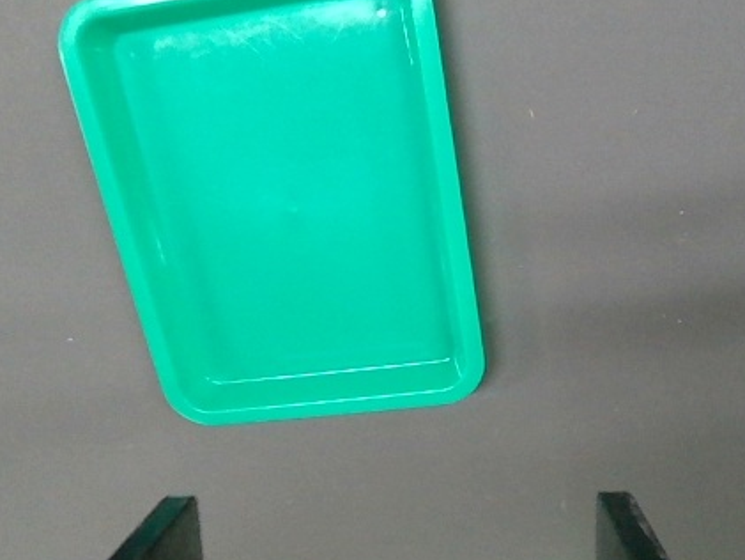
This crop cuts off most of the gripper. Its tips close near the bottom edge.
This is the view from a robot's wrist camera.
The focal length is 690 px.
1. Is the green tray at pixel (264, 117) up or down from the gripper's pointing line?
up
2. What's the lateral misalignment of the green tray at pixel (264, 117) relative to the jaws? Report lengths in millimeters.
left by 123 mm
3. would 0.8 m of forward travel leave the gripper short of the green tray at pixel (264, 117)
no
